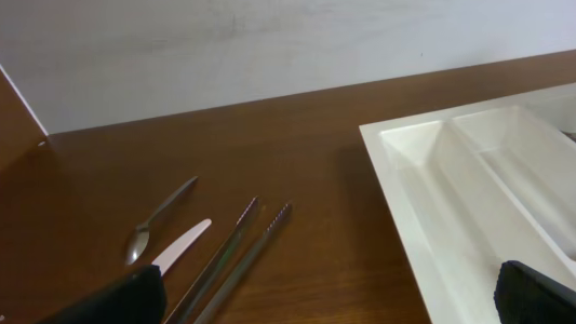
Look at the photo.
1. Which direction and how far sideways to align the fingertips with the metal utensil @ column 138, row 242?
left 20.3 cm
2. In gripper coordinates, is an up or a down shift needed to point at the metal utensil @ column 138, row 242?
down
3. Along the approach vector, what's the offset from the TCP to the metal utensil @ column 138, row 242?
21.7 cm
